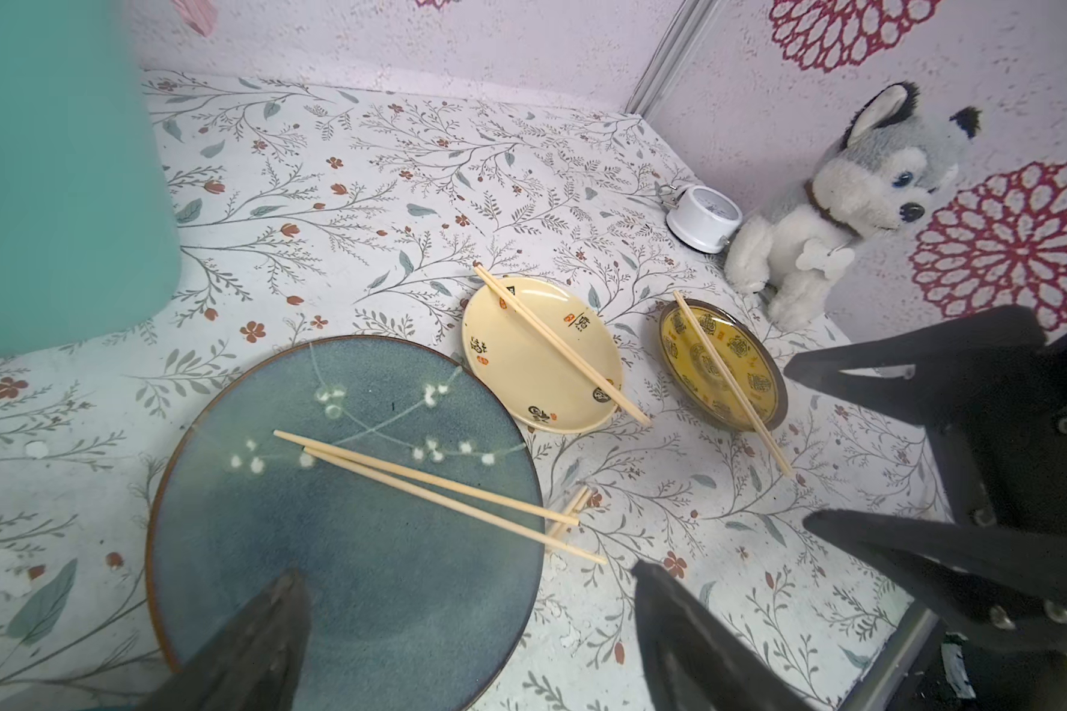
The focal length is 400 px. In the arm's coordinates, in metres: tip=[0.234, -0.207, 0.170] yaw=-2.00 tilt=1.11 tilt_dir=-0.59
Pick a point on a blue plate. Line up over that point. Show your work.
Blue plate: at (420, 579)
Spot straight below the gripper: (396, 629)
Error right in the picture ≈ 0.011 m
Error up in the picture ≈ 0.022 m
Picture right, in the arm's axes = (cos(yaw), sin(yaw)) = (cos(-2.00), sin(-2.00)) = (-0.416, -0.909)
Picture up, in the arm's axes = (-sin(yaw), cos(yaw)) = (0.909, -0.416)
Move = error right * picture right + error up * picture up = 0.011 * (-0.416, -0.909) + 0.022 * (0.909, -0.416) = (0.015, -0.019) m
Goal = tip + move = (0.234, -0.207) + (0.015, -0.019) = (0.249, -0.226) m
Length of the move = sqrt(0.015^2 + (-0.019)^2) = 0.024 m
Lined up already (within 0.02 m)? 0.024 >= 0.02, so no
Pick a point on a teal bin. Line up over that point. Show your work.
Teal bin: at (55, 234)
Spot straight below the gripper: (396, 629)
Error right in the picture ≈ -0.191 m
Error up in the picture ≈ 0.146 m
Picture right, in the arm's axes = (cos(yaw), sin(yaw)) = (cos(-2.00), sin(-2.00)) = (-0.416, -0.909)
Picture up, in the arm's axes = (-sin(yaw), cos(yaw)) = (0.909, -0.416)
Move = error right * picture right + error up * picture up = -0.191 * (-0.416, -0.909) + 0.146 * (0.909, -0.416) = (0.212, 0.113) m
Goal = tip + move = (0.234, -0.207) + (0.212, 0.113) = (0.446, -0.094) m
Length of the move = sqrt(0.212^2 + 0.113^2) = 0.240 m
Lined up already (within 0.02 m)? 0.240 >= 0.02, so no
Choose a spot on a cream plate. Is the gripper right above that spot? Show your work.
Cream plate: at (540, 386)
Spot straight below the gripper: (396, 629)
Error right in the picture ≈ 0.099 m
Error up in the picture ≈ 0.161 m
Picture right, in the arm's axes = (cos(yaw), sin(yaw)) = (cos(-2.00), sin(-2.00)) = (-0.416, -0.909)
Picture up, in the arm's axes = (-sin(yaw), cos(yaw)) = (0.909, -0.416)
Move = error right * picture right + error up * picture up = 0.099 * (-0.416, -0.909) + 0.161 * (0.909, -0.416) = (0.105, -0.157) m
Goal = tip + move = (0.234, -0.207) + (0.105, -0.157) = (0.339, -0.364) m
Length of the move = sqrt(0.105^2 + (-0.157)^2) = 0.189 m
Lined up (within 0.02 m)? 0.189 >= 0.02, so no
